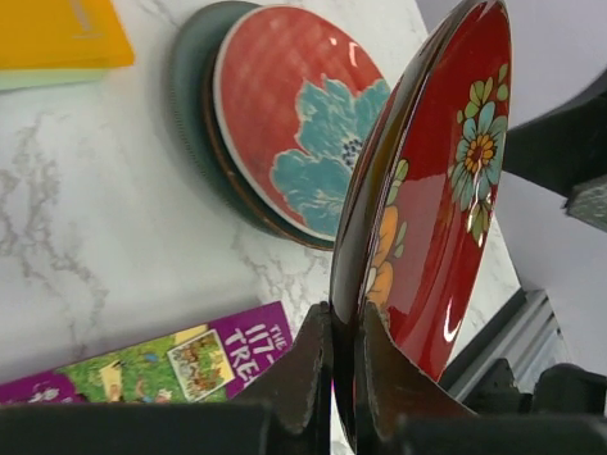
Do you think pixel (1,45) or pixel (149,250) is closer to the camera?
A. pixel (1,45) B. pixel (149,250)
A

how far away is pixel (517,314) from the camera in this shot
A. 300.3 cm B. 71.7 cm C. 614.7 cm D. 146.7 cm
B

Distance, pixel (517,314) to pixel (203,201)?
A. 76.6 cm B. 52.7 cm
B

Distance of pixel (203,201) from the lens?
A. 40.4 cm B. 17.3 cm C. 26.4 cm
A

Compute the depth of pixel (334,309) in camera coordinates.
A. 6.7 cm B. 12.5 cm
B

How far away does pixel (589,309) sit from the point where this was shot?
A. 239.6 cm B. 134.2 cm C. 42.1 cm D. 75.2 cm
D

